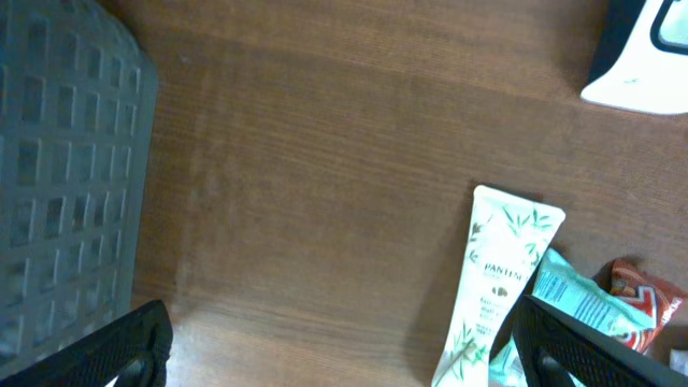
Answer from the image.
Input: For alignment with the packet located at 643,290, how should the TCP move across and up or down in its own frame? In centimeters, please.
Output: You'd move 25.3 centimeters right and 13.0 centimeters down.
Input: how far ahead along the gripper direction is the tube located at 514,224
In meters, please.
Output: The tube located at 514,224 is 0.185 meters ahead.
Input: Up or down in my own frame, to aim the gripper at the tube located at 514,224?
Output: Move down.
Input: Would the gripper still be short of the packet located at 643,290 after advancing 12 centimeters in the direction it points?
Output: Yes
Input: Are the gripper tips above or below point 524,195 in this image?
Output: In the image, the gripper tips are below point 524,195.
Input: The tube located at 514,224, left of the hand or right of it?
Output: I'm going with right.
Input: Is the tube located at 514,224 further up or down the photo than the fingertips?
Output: The tube located at 514,224 is further up in the photo.
